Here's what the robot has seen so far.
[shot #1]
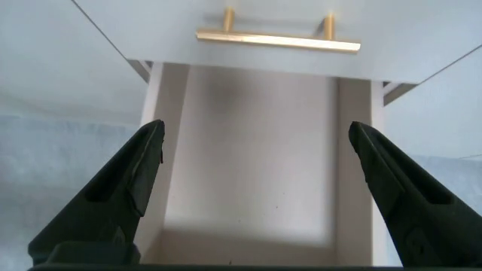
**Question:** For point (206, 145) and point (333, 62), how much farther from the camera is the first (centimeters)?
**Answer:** 19.4

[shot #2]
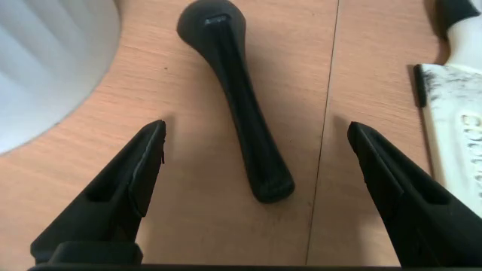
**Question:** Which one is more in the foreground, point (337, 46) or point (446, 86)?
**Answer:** point (446, 86)

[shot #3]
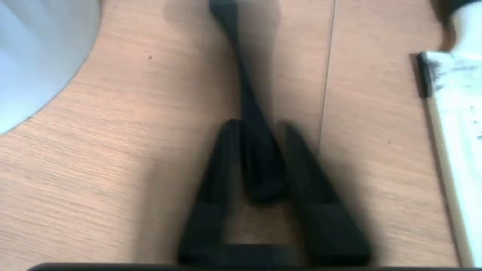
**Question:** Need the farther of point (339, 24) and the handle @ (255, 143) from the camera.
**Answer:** point (339, 24)

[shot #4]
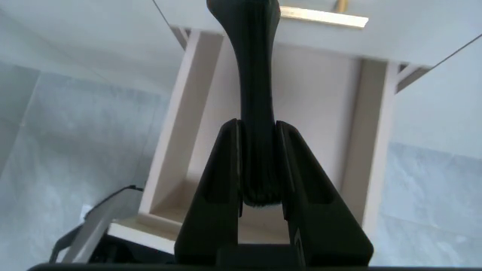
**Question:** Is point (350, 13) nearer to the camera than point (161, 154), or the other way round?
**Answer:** point (350, 13)

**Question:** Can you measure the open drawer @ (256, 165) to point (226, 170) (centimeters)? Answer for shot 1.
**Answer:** 5.8

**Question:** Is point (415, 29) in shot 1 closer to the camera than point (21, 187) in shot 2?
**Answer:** no

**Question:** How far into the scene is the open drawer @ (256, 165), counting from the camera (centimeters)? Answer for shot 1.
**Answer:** 47.5

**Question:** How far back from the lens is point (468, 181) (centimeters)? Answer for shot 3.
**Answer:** 11.7

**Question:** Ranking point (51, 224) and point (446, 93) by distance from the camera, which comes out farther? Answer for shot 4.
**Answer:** point (51, 224)

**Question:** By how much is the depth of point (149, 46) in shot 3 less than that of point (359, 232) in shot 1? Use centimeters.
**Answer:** 21.8

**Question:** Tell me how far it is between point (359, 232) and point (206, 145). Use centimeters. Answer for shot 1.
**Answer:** 30.2

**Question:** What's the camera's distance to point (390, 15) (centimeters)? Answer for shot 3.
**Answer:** 16.7

